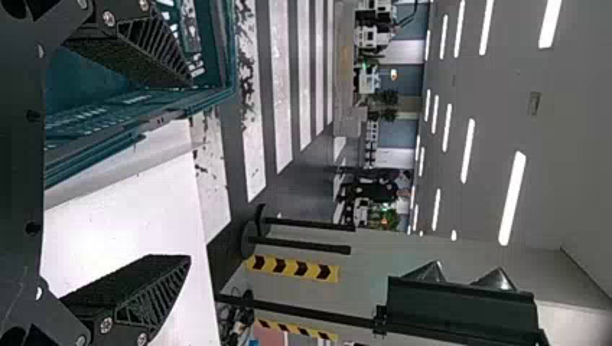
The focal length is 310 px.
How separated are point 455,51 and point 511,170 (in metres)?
4.862

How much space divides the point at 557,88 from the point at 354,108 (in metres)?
5.157

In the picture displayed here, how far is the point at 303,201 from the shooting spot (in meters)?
4.489

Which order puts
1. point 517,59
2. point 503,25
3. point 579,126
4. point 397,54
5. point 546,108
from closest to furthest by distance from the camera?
point 579,126, point 546,108, point 517,59, point 503,25, point 397,54

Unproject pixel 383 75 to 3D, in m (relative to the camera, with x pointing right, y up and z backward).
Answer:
(3.226, 4.029, -13.100)

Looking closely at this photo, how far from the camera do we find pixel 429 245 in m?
2.903

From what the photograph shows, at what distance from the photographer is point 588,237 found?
2.431 meters

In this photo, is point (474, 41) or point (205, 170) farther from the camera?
point (474, 41)

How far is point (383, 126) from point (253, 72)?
11.695 metres

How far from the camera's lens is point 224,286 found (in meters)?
2.336

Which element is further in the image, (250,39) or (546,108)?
(546,108)

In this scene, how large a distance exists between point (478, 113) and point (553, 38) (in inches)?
95.49

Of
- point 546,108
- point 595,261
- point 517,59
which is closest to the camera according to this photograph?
point 595,261

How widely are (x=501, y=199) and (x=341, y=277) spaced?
9.588 feet

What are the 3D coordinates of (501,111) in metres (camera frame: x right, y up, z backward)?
(2.750, 0.845, -4.375)

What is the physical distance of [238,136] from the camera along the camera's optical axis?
2404mm

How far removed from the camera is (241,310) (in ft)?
8.433

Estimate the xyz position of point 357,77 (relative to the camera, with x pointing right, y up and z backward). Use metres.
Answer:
(1.401, 2.601, -8.595)

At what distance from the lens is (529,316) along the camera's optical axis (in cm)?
152.0

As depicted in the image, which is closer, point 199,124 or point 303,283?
point 199,124

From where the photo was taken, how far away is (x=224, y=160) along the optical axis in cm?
221.6

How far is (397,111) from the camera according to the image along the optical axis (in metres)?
13.253

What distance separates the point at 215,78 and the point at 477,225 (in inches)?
219.69
